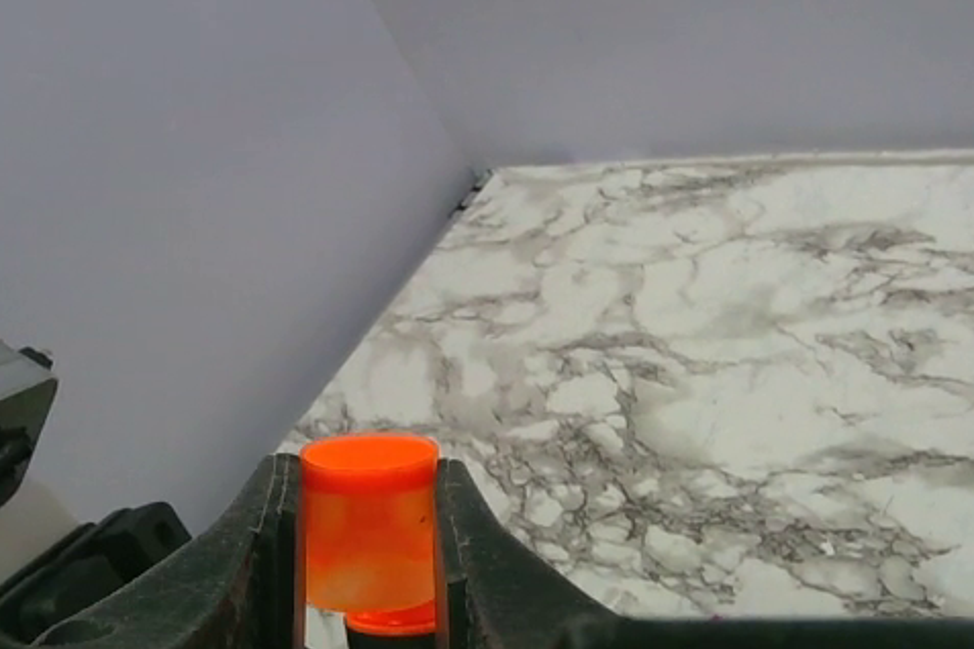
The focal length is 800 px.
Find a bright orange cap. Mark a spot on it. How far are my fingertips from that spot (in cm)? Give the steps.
Where the fingertips would meet: pixel (370, 482), depth ≈ 14.9 cm
Bright orange cap: pixel (366, 484), depth ≈ 14.0 cm
Ahead = object depth - fingertip depth = 14.0 - 14.9 = -0.9 cm
Right of the fingertips ≈ 0.0 cm
Down from the fingertips ≈ -0.1 cm
Total distance = √(ahead² + right² + down²) = √((-0.9)² + 0.0² + (-0.1)²) = 0.9 cm
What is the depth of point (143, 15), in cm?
65.2
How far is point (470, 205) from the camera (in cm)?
85.0
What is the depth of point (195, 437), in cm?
74.3
